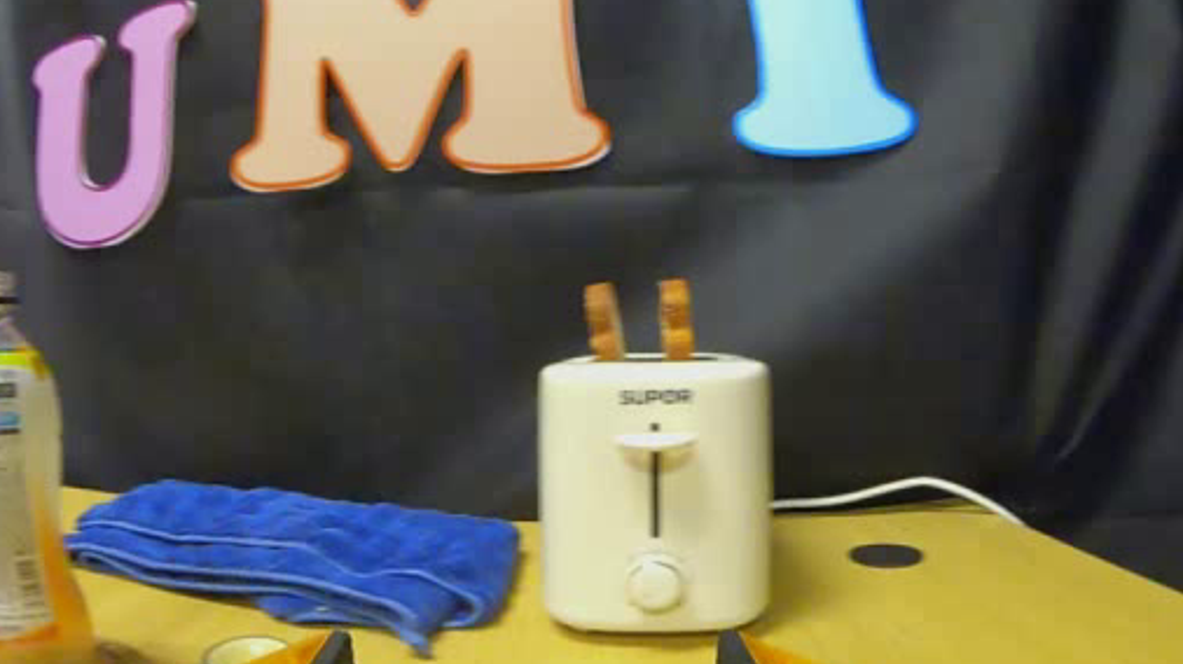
The breadth of the white toaster is about 13 centimeters.
The camera depth at the blue towel is 44 centimeters.
